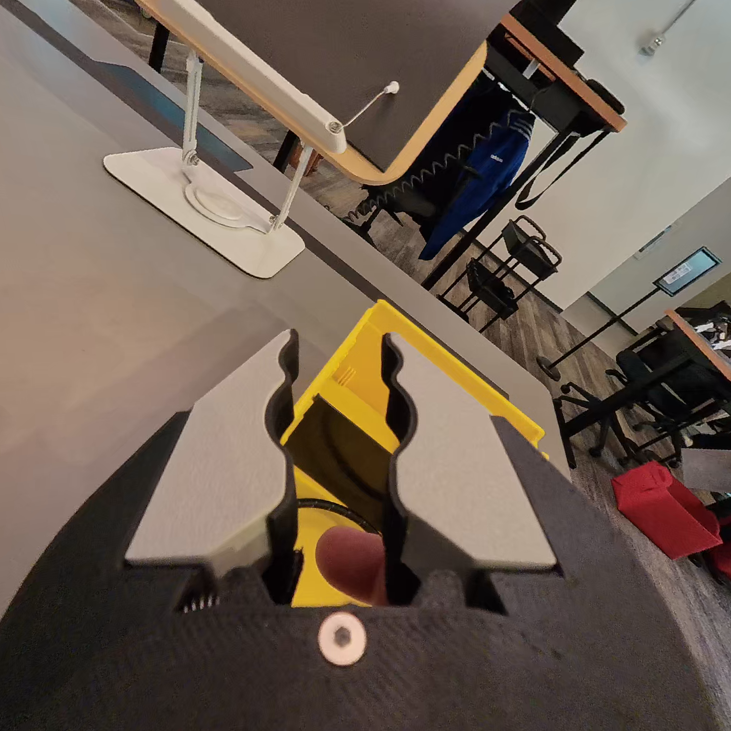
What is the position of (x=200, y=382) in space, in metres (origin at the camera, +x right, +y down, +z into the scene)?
(-0.139, 0.015, 0.312)

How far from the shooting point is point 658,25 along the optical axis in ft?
11.292

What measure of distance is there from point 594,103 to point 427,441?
176.8 cm

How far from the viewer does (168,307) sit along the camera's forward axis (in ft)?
1.130

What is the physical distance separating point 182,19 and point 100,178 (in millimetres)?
173

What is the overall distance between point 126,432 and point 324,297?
0.318 m

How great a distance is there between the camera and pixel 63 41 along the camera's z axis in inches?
21.60

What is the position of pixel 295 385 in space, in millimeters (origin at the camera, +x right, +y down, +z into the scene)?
(-71, 21, 376)

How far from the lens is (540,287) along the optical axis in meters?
4.690

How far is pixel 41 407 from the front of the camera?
0.749 ft

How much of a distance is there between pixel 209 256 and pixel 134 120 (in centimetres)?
27.9

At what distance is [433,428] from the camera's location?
0.090 m

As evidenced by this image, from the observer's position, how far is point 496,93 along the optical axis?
191.8 centimetres

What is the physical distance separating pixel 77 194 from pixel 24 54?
281 mm

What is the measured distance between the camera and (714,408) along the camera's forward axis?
98.13 inches

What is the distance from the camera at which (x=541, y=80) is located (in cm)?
152.2

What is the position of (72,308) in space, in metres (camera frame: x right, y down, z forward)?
(-0.228, -0.043, 0.285)

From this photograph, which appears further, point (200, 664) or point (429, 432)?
point (429, 432)

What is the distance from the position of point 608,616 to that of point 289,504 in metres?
0.052
